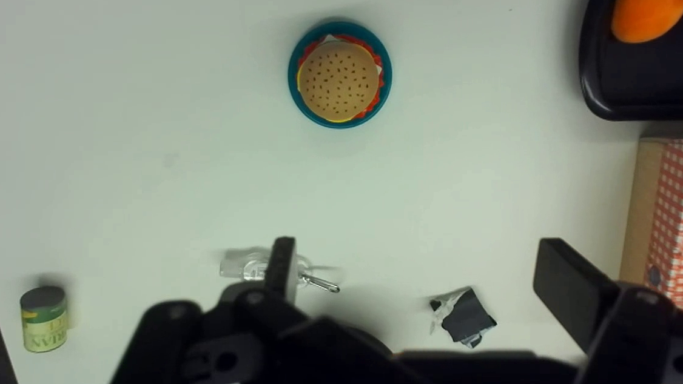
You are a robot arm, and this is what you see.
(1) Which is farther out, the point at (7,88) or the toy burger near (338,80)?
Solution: the point at (7,88)
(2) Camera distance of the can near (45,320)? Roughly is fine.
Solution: 49 cm
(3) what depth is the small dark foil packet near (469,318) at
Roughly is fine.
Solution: 52 cm
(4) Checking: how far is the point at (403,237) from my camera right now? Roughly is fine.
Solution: 49 cm
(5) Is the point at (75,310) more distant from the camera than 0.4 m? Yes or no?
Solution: yes
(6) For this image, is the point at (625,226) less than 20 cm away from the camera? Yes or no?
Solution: no
